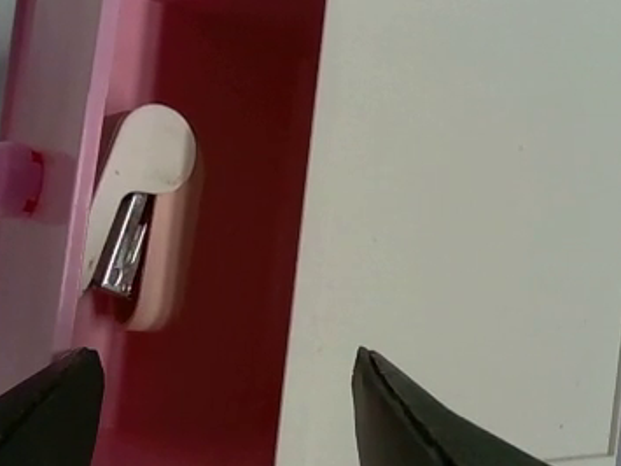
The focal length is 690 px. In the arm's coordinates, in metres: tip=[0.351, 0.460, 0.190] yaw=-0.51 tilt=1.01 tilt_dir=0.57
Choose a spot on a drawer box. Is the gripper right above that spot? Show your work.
Drawer box: at (399, 202)
Where the gripper would land: (91, 332)
Offset right in the picture ≈ 0.062 m
Offset up in the picture ≈ 0.038 m
Picture right, in the arm's axes = (cos(yaw), sin(yaw)) = (cos(-0.51), sin(-0.51)) = (0.873, -0.488)
Picture up, in the arm's axes = (-sin(yaw), cos(yaw)) = (0.488, 0.873)
Move = offset right · picture right + offset up · picture up = 0.062 · (0.873, -0.488) + 0.038 · (0.488, 0.873) = (0.073, 0.003) m
Target = tip + move = (0.351, 0.460) + (0.073, 0.003) = (0.424, 0.463) m
Length of the move = √(0.073² + 0.003²) = 0.073 m
Lined up (within 0.02 m)? 0.073 ≥ 0.02, so no
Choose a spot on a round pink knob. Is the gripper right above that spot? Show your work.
Round pink knob: at (6, 176)
Where the gripper would land: (91, 332)
Offset right in the picture ≈ -0.033 m
Offset up in the picture ≈ 0.042 m
Picture right, in the arm's axes = (cos(yaw), sin(yaw)) = (cos(-0.51), sin(-0.51)) = (0.873, -0.488)
Picture up, in the arm's axes = (-sin(yaw), cos(yaw)) = (0.488, 0.873)
Move = offset right · picture right + offset up · picture up = -0.033 · (0.873, -0.488) + 0.042 · (0.488, 0.873) = (-0.008, 0.053) m
Target = tip + move = (0.351, 0.460) + (-0.008, 0.053) = (0.343, 0.513) m
Length of the move = √((-0.008)² + 0.053²) = 0.054 m
Lined up (within 0.02 m)? 0.054 ≥ 0.02, so no
